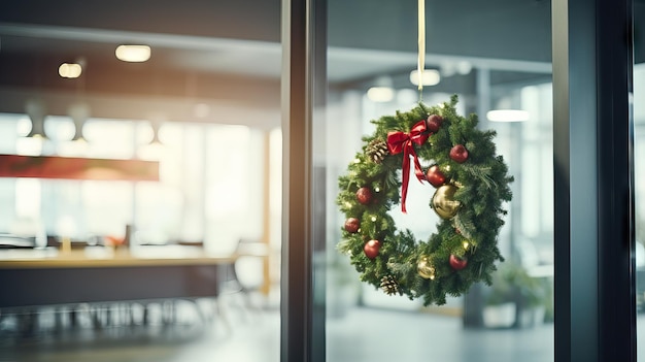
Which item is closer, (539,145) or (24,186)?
(539,145)

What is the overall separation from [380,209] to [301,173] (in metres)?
0.72

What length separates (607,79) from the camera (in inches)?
72.9

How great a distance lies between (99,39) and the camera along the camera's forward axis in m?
3.49

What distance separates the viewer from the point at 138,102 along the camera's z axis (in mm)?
3471

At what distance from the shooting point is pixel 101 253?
3494 mm

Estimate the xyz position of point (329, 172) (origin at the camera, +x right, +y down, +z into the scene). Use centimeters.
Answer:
(3, -3, 304)

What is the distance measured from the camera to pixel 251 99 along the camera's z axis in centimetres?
352

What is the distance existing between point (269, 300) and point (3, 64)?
154cm

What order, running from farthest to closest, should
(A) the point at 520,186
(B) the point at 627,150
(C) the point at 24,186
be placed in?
(C) the point at 24,186 → (A) the point at 520,186 → (B) the point at 627,150

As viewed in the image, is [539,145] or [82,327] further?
[82,327]

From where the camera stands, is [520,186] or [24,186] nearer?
[520,186]

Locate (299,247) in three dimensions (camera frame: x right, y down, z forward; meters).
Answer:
(-0.09, 0.26, 3.05)

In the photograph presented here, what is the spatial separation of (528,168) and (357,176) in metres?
0.52

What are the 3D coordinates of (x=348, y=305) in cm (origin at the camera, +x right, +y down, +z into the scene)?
(10, 49, 306)

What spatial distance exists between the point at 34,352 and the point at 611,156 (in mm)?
2556

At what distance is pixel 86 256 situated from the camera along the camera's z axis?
11.4 ft

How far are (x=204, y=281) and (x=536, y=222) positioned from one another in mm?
1882

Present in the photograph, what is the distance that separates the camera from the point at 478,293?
2.54 meters

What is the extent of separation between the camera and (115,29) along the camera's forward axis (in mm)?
3510

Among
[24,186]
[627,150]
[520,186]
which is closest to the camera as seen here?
[627,150]

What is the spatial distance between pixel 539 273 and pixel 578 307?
17.3 inches

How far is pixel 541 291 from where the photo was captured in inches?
87.7
